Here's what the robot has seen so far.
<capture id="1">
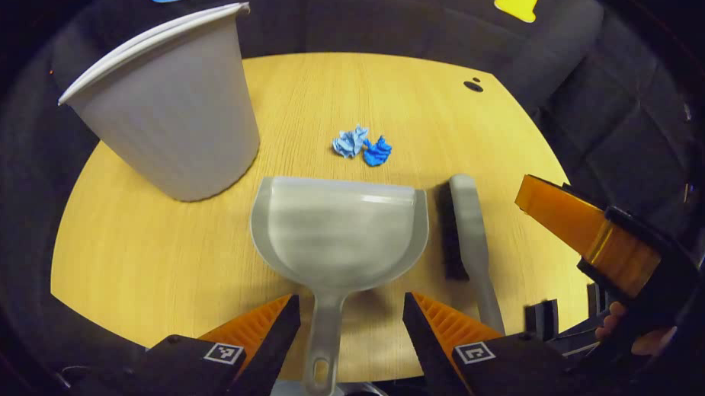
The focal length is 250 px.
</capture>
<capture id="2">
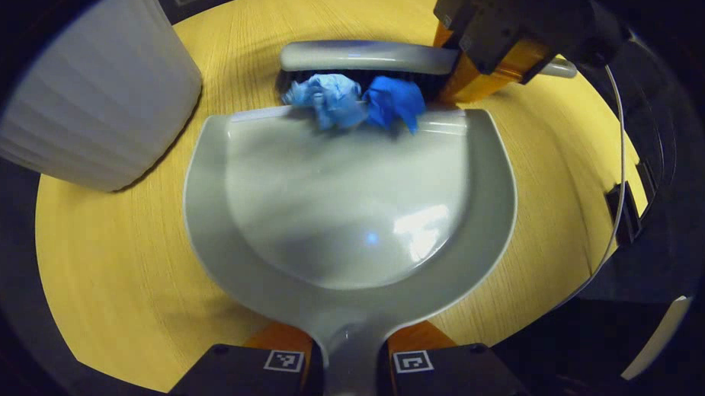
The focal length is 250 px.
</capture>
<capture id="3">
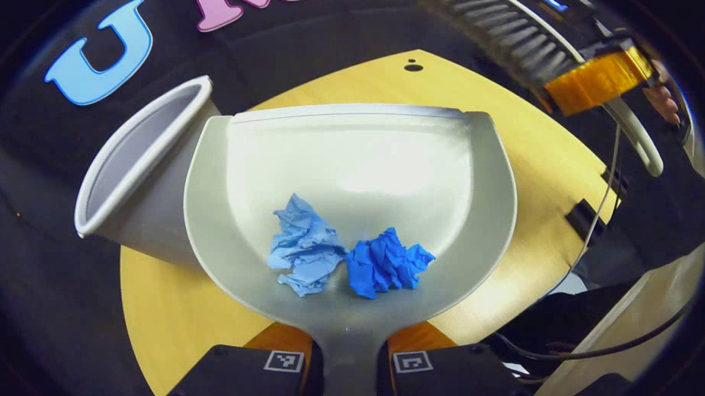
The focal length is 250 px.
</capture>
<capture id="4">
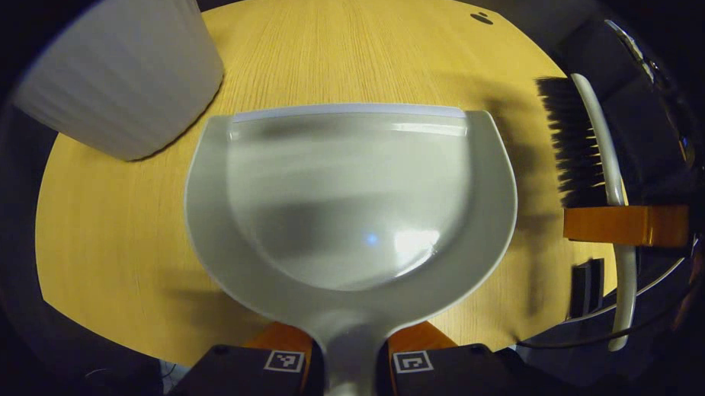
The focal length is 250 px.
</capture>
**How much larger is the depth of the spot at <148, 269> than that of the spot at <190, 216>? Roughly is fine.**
Approx. 0.03 m.

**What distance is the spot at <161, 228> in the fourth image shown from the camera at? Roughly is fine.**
Approx. 0.17 m.

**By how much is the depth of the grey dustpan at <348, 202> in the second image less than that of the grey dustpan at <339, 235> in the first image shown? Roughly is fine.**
0.12 m.

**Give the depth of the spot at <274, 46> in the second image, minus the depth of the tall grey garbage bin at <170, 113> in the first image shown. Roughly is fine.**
0.06 m.

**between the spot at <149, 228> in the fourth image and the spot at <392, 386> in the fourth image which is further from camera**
The spot at <149, 228> in the fourth image.

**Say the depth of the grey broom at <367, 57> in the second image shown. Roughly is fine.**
Approx. 0.13 m.

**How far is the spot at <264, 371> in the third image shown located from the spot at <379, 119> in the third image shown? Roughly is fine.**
Approx. 0.17 m.

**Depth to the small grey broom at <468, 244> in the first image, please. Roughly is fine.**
Approx. 0.25 m.

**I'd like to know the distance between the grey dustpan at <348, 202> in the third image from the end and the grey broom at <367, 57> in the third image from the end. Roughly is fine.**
Approx. 0.11 m.

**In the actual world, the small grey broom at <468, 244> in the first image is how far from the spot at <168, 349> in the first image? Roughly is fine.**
Approx. 0.28 m.

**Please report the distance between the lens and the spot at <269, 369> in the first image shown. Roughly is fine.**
Approx. 0.08 m.

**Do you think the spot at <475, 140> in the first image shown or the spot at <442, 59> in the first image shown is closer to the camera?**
The spot at <475, 140> in the first image shown.

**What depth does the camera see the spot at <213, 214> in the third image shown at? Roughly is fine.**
Approx. 0.13 m.

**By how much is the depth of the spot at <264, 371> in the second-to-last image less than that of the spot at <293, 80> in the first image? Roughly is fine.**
0.40 m.

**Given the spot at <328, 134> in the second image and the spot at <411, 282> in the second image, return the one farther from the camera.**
The spot at <328, 134> in the second image.

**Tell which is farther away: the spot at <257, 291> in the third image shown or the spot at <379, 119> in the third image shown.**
The spot at <379, 119> in the third image shown.

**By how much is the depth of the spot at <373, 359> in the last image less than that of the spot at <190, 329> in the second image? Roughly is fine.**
0.04 m.

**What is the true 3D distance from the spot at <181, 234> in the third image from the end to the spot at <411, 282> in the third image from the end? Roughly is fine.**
Approx. 0.17 m.

